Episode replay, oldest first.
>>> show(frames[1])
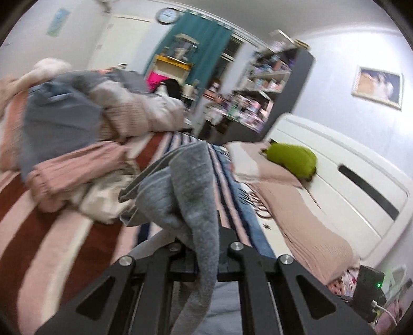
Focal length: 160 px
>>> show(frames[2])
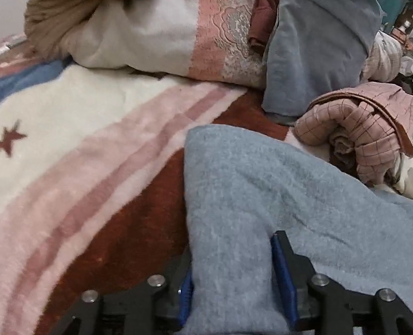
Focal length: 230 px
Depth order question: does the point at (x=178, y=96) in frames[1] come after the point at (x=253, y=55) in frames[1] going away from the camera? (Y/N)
N
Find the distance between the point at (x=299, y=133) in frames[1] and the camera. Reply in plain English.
The point at (x=299, y=133) in frames[1] sits about 3.9 ft away.
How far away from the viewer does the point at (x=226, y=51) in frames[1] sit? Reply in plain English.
Roughly 8.1 ft from the viewpoint.
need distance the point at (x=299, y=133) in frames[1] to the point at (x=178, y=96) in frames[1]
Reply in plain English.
About 4.8 ft, straight-line.
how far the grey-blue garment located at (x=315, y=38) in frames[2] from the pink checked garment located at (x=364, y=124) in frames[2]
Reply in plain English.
~0.4 ft
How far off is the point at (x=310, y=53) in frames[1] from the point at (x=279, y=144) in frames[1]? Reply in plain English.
That's roughly 4.6 ft.
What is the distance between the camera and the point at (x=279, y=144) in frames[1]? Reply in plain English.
Maybe 3.3 ft.
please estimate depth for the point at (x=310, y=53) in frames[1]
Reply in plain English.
Roughly 4.0 ft from the viewpoint.
